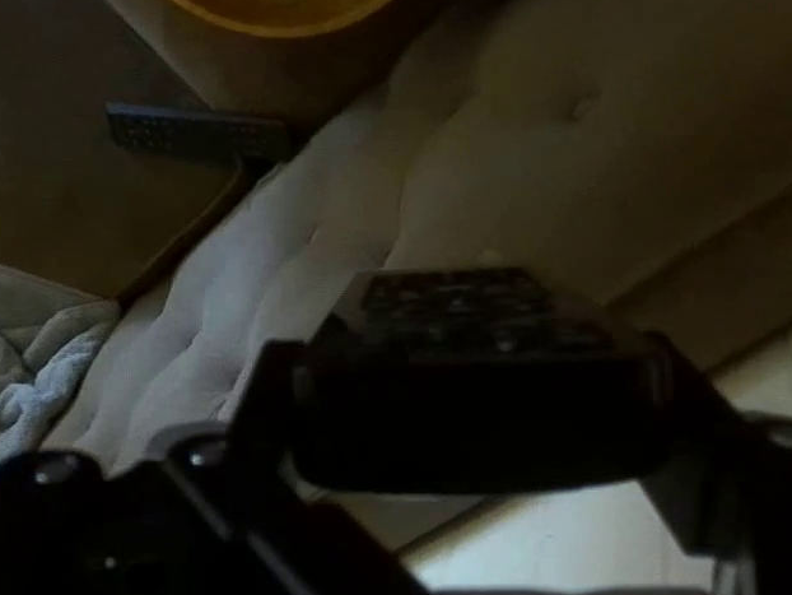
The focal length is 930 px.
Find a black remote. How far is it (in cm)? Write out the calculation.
Position in the image: (192, 135)
Endpoints: (110, 127), (293, 144)
Span in pixels = √((293 − 110)² + (144 − 127)²) = 184 px
True span ≈ 17.8 cm
Distance from the camera = focal length × true span ÷ span in pixels = 930 × 17.8 ÷ 184 = 90.0 cm
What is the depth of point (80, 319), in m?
1.012
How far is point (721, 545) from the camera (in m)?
0.129
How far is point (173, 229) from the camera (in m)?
0.958
